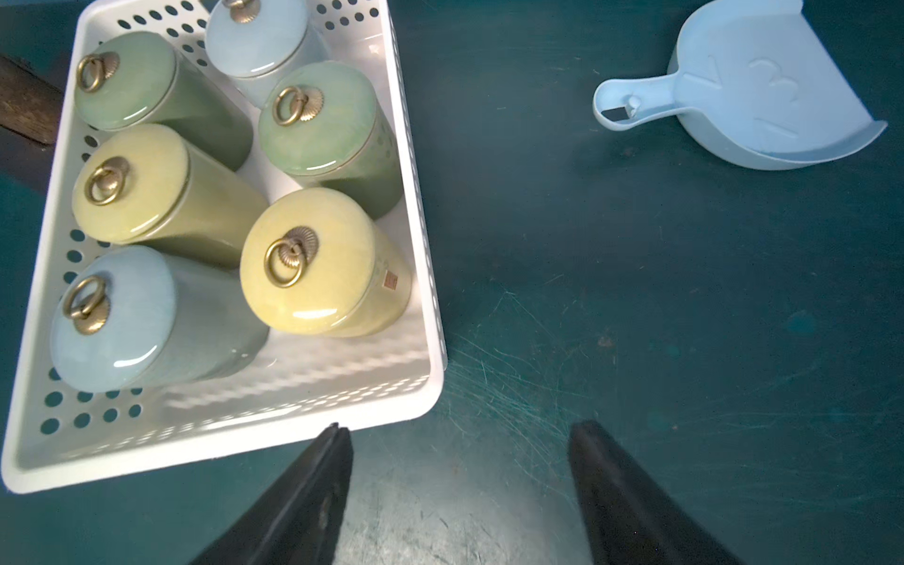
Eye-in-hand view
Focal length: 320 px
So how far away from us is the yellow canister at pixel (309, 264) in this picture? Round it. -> 18 centimeters
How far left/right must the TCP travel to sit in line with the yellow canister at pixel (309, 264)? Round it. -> 8 centimeters to the left
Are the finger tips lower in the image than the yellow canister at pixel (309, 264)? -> yes
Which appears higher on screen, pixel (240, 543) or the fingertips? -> the fingertips
